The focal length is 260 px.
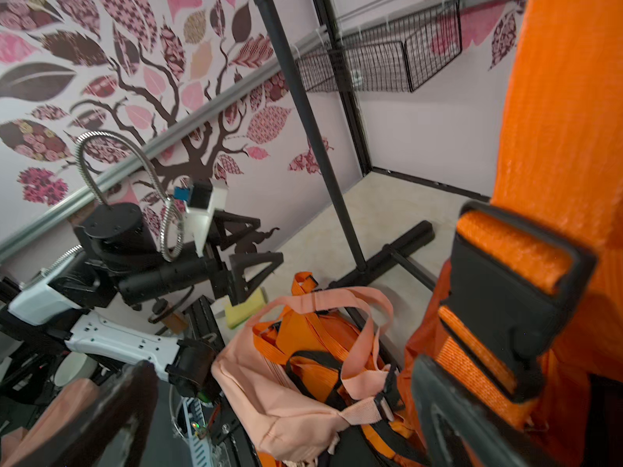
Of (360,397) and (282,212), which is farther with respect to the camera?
(282,212)

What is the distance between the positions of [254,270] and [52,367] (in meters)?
1.11

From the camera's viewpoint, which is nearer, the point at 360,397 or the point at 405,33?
the point at 360,397

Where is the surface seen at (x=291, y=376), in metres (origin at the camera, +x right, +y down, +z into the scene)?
(-0.042, 0.259, 0.517)

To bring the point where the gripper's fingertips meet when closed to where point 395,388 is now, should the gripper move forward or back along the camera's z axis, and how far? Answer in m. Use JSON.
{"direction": "forward", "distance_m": 0.256}

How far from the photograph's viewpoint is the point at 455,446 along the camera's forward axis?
85 mm

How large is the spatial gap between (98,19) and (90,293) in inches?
21.39

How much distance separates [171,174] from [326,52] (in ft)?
1.80

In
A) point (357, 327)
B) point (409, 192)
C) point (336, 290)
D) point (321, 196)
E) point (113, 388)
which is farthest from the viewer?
point (321, 196)

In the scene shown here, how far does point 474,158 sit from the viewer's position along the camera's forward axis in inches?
27.53

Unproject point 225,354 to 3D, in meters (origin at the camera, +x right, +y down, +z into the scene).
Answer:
(-0.186, 0.240, 0.548)

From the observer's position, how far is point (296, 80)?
38.7 centimetres

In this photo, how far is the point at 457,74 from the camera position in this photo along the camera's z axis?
61.1 centimetres

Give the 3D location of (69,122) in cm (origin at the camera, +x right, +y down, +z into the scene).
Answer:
(-53.2, -22.6, 51.2)

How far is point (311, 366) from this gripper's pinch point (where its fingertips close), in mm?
455

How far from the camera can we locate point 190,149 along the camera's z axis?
2.200 feet

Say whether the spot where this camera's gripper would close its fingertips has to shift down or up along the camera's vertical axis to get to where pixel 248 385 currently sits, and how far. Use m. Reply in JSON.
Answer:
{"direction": "down", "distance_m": 0.185}

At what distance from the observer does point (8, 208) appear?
0.50m

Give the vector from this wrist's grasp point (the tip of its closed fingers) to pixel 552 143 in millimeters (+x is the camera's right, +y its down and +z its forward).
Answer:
(113, -84, 27)

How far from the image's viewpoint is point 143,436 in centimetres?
8.2

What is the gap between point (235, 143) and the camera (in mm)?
727

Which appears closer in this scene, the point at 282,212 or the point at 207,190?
the point at 207,190

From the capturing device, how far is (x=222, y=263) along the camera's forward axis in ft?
1.18

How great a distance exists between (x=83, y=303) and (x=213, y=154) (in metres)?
0.48

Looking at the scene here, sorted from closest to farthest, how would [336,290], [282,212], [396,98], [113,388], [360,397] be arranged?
[113,388] < [360,397] < [336,290] < [396,98] < [282,212]

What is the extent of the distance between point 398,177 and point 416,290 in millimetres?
416

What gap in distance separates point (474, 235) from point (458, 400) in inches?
4.21
